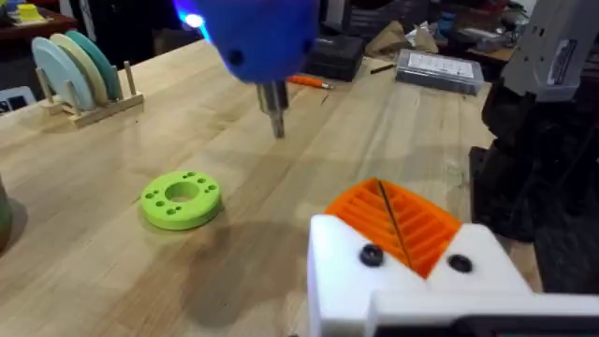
<question>Planning a pinch grasp: is the green disc at (182, 196) narrower than the 10 cm finger gap?
(A) No
(B) Yes</question>
<answer>(B)</answer>
